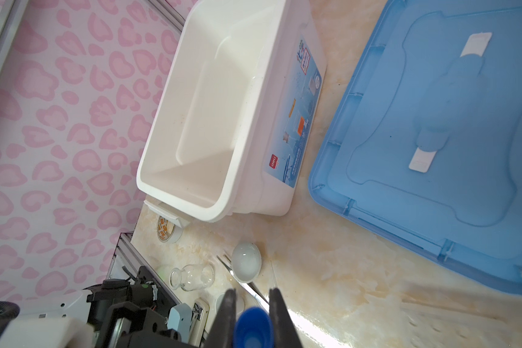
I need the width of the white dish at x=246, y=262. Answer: About 6.0 centimeters.
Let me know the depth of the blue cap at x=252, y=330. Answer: It's roughly 7.3 centimeters from the lens.
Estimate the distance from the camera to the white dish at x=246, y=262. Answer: That's 36.3 centimeters.
